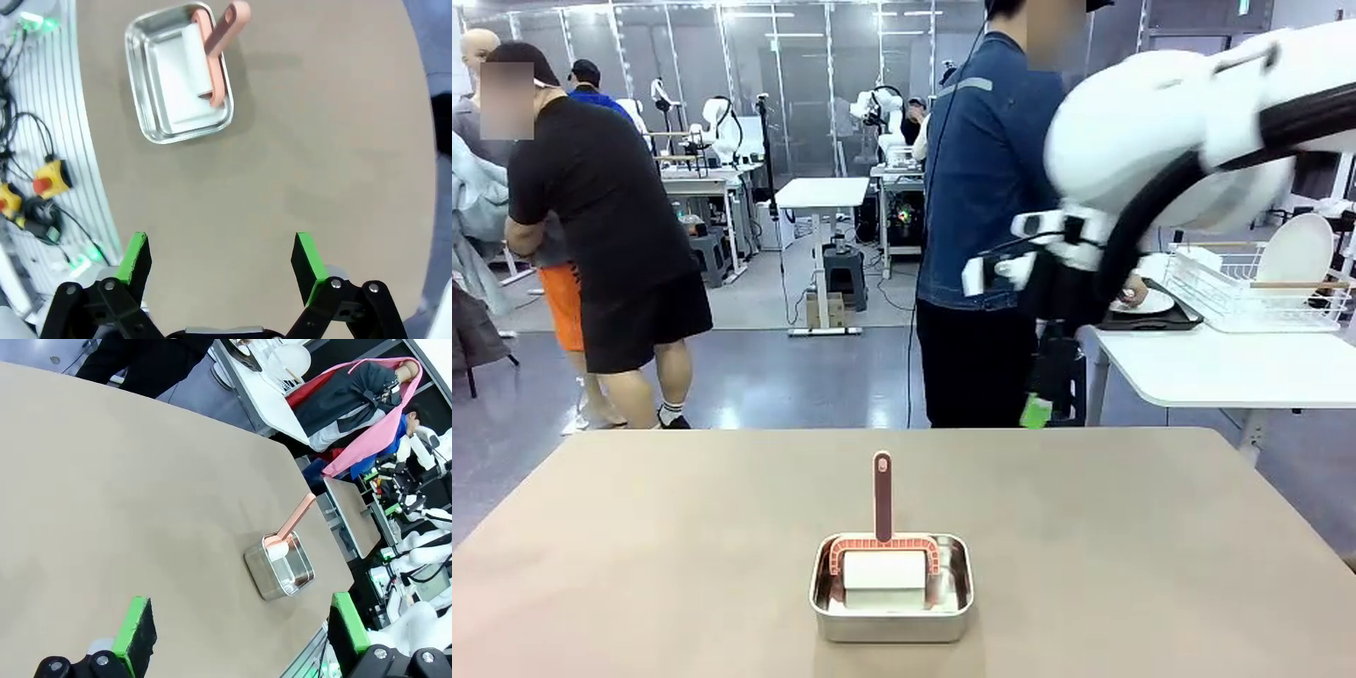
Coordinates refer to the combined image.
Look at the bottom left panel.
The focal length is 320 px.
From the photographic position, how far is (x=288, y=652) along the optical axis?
56.8cm

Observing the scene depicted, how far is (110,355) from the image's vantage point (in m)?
1.04

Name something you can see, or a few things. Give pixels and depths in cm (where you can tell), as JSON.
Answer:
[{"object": "table", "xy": [89, 491], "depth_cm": 40.0}, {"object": "pan", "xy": [280, 566]}]

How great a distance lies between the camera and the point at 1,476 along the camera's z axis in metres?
0.30

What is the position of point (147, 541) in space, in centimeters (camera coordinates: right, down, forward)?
(-11.2, 4.6, 44.1)

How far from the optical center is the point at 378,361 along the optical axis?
174.0 centimetres

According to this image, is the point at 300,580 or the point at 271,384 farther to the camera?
the point at 271,384

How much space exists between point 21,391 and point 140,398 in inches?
10.58

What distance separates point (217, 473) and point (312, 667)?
0.67 metres

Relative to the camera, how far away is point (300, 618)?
670 millimetres

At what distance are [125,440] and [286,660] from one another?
1.617 ft

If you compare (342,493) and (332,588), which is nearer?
(332,588)

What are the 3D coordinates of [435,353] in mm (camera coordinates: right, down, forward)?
(3018, -2278, 3526)

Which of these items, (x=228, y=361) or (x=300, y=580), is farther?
(x=228, y=361)

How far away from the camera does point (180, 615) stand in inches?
16.56

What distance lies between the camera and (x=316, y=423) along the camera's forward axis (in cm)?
194.3

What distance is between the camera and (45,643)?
260mm

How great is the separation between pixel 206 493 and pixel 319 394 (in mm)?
1592
